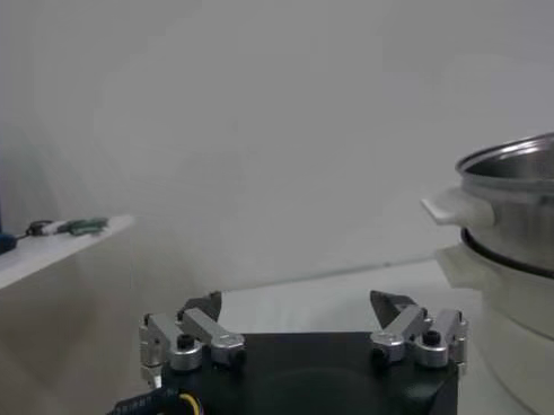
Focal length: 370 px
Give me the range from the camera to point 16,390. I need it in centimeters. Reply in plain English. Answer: Along the camera's viewing axis, point 16,390 is 91.6 centimeters out.
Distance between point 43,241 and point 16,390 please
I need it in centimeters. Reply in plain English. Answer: In the real scene, point 43,241 and point 16,390 are separated by 62.5 centimeters, point to point.
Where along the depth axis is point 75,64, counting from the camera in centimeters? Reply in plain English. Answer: The z-distance from the camera to point 75,64 is 72.3 centimeters.
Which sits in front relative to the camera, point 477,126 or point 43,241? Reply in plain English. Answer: In this photo, of point 477,126 and point 43,241, the one closer to the camera is point 43,241.
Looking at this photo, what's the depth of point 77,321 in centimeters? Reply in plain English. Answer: Point 77,321 appears at a camera distance of 84.8 centimeters.
